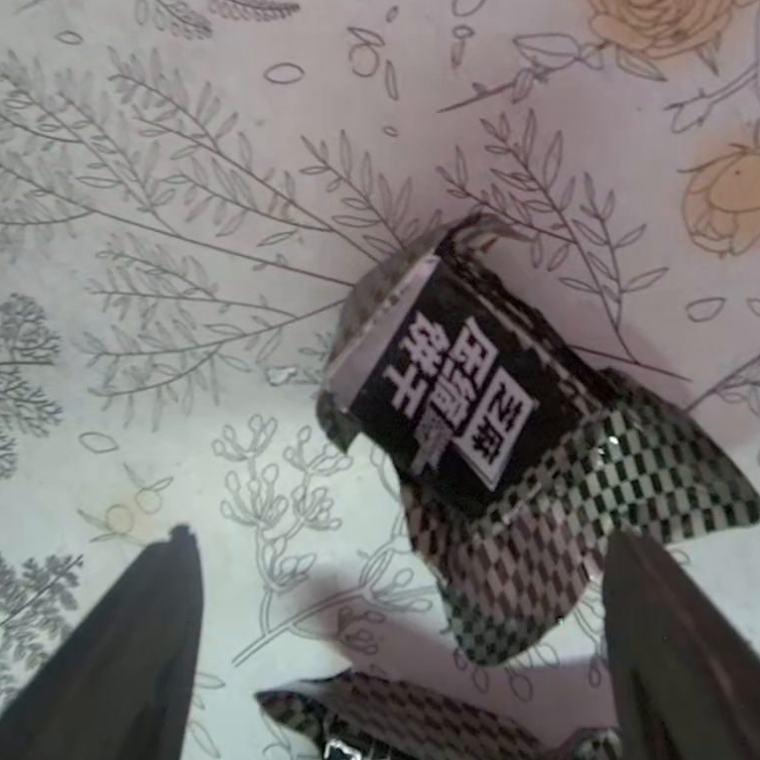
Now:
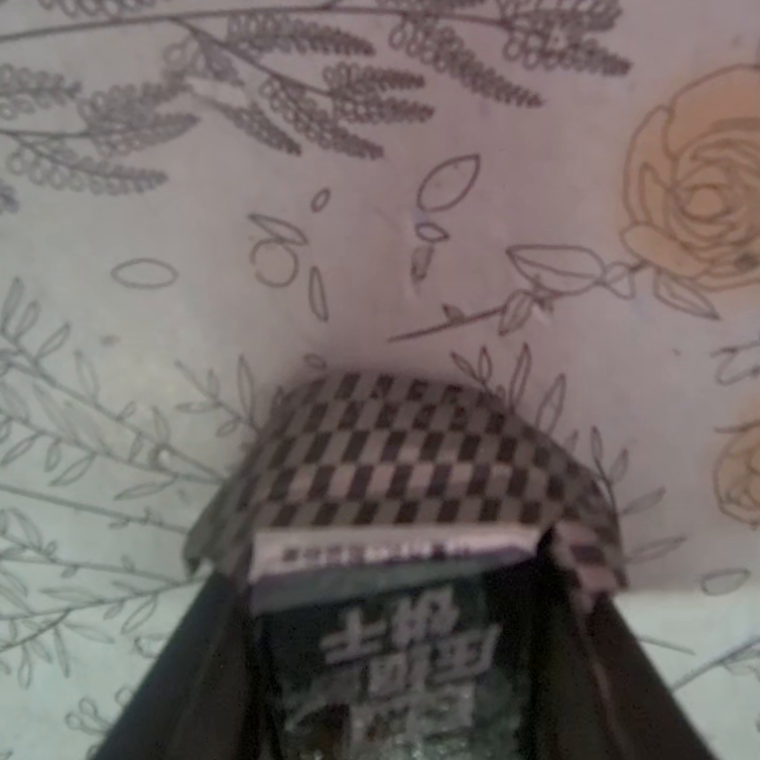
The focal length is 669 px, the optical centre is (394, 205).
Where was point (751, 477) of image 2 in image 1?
[711, 211]
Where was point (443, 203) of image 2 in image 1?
[469, 10]
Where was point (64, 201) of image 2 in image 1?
[238, 26]
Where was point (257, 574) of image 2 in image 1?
moved
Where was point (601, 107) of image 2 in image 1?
out of view
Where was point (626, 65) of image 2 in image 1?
out of view
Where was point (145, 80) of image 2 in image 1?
out of view
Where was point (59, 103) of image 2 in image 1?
out of view
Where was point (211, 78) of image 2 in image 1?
out of view
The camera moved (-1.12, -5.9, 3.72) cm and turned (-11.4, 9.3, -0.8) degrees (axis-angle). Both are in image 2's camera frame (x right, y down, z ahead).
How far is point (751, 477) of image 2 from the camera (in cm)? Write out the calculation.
Match in image 1: (711, 211)
Lens distortion: small, but non-square pixels can throw off triangulation
Estimated depth ≈ 9.3 cm
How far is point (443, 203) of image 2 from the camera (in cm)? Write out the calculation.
Match in image 1: (469, 10)
Lens distortion: small, but non-square pixels can throw off triangulation
Estimated depth ≈ 8.2 cm
